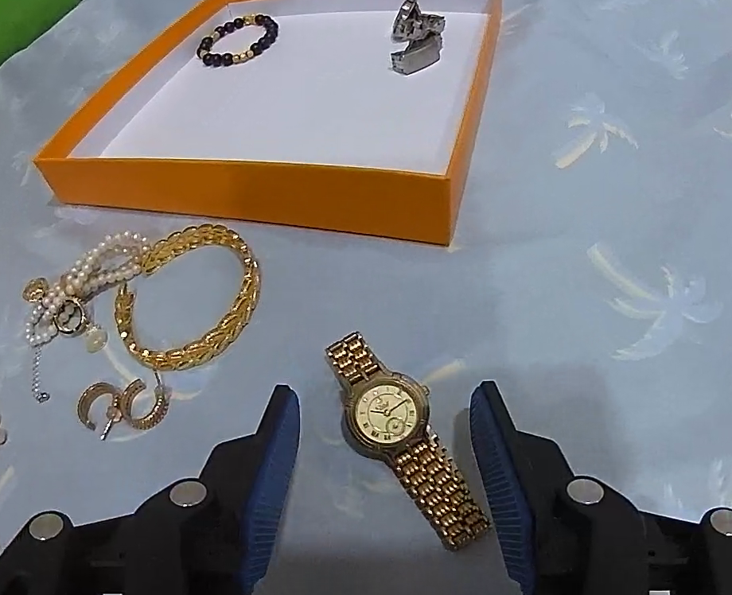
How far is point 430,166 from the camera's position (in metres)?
0.20

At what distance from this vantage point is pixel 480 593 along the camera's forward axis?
105mm

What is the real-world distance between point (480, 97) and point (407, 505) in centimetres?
16.4

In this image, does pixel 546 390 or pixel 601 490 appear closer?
pixel 601 490

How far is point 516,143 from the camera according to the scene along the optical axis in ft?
0.64

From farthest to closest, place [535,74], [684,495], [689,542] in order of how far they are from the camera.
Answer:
[535,74] → [684,495] → [689,542]

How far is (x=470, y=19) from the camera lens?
0.882 feet

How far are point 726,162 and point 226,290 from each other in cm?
21.6

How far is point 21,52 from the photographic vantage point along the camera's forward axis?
1.387ft

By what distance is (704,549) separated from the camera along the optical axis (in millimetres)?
60

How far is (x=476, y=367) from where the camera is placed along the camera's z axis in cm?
14.1

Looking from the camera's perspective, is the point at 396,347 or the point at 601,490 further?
the point at 396,347

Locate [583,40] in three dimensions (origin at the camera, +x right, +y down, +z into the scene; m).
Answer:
(0.126, -0.149, 0.239)

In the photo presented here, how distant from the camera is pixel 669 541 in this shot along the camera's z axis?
0.07 meters

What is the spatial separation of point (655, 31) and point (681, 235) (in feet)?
0.59

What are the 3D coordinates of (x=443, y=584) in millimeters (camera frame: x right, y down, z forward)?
(19, 73, 108)

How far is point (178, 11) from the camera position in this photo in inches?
13.94

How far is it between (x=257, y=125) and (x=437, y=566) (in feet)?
0.69

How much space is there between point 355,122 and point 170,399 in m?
0.15

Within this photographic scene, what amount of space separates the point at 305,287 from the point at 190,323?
0.04 m

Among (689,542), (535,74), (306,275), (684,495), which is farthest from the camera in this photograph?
(535,74)

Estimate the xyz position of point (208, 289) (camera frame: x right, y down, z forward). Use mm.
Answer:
(-58, -3, 175)

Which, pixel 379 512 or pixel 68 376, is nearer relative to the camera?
pixel 379 512
